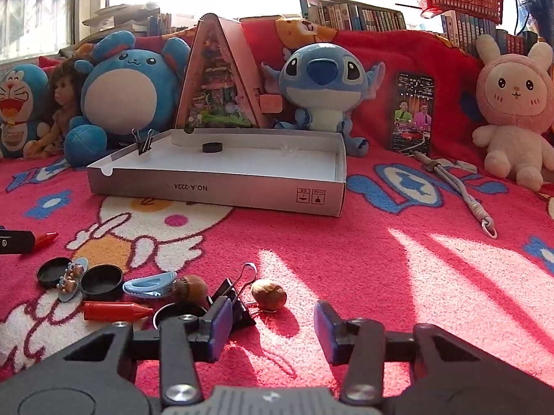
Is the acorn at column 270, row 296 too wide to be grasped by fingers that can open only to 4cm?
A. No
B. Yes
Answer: A.
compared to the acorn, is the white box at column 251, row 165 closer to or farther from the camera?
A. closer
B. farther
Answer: B.
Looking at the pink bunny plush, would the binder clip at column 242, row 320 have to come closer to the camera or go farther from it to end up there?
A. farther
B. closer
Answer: A.
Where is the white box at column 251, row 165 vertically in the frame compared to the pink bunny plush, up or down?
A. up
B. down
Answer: B.
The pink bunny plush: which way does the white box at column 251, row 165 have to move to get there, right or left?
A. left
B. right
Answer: B.
